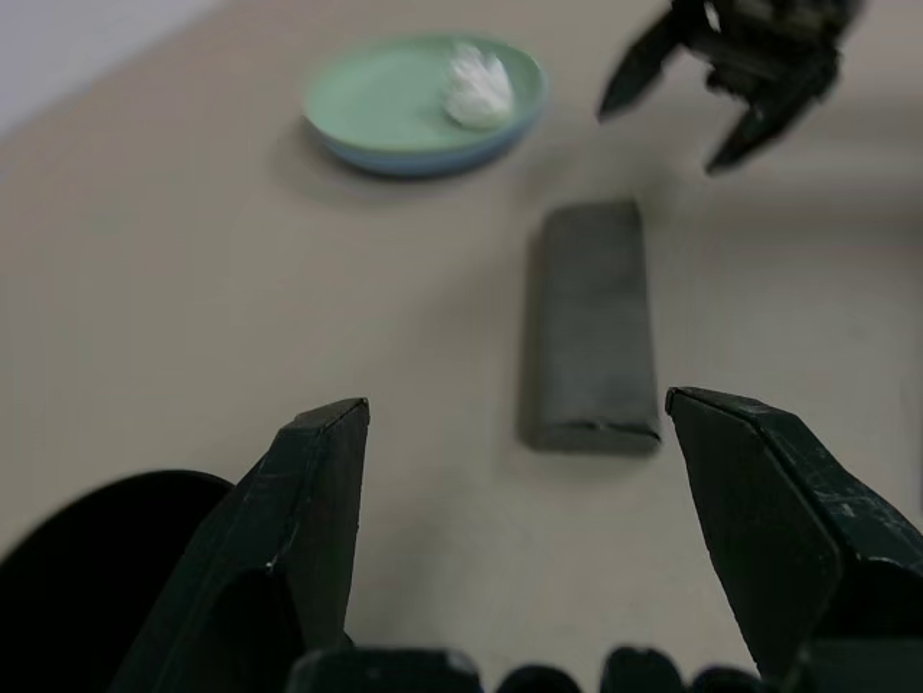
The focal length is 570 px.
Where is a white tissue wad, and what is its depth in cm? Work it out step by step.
Location: (476, 87)
Edge pixels: (447, 83), (513, 91)
Apparent size = sqrt((513 - 447)^2 + (91 - 83)^2) = 66 px
True size: about 5.0 cm
Distance from the camera = focal length * true size / apparent size = 570 * 5.0 / 66 = 43.2 cm
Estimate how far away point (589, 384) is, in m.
0.26
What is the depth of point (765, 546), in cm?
7.2
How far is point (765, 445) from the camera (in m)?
0.07
